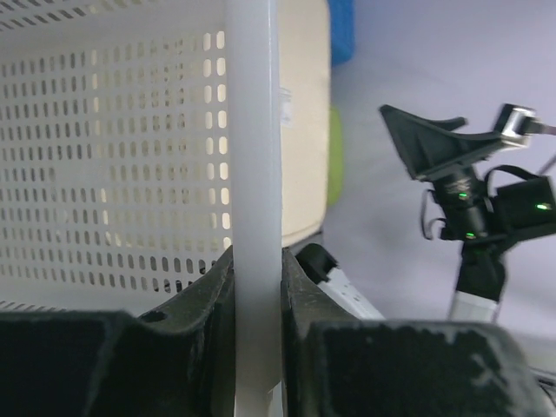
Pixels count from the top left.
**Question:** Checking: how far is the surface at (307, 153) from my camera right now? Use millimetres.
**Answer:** Roughly 443 mm from the viewpoint.

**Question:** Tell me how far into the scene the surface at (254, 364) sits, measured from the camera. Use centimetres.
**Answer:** 10.6 cm or so.

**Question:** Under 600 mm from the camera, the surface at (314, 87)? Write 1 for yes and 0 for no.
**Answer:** 1

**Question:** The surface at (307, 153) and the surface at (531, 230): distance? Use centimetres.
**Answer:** I get 29.3 cm.

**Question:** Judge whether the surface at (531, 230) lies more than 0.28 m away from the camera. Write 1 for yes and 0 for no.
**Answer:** 1

